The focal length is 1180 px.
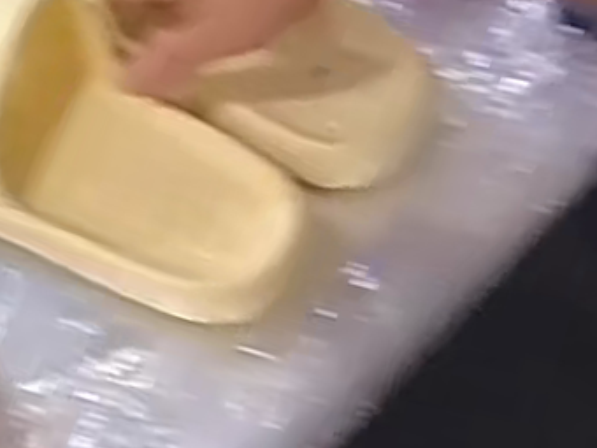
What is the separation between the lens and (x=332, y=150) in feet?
1.731

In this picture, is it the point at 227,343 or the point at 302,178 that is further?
the point at 302,178

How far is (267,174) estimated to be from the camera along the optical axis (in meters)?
0.507

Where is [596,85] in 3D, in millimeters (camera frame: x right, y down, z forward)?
(131, -62, 540)

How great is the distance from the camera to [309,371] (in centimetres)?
46.5

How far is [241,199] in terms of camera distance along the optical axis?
1.647 feet

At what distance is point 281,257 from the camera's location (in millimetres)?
487

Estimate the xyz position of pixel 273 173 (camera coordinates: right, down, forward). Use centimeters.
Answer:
(-1.1, -2.2, 51.0)

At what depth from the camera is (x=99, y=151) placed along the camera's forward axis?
0.502 m

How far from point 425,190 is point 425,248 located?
26 millimetres

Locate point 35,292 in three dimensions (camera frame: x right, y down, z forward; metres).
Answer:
(-0.110, 0.029, 0.492)

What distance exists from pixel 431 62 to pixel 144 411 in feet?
0.704

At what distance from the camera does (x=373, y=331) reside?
482 mm

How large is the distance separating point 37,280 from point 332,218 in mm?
130

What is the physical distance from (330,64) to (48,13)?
13.2 cm

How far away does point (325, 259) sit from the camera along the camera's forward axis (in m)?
0.507

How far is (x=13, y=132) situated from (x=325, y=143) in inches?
5.42

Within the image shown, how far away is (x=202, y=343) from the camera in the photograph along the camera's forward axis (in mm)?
480

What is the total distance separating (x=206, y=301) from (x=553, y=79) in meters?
0.189
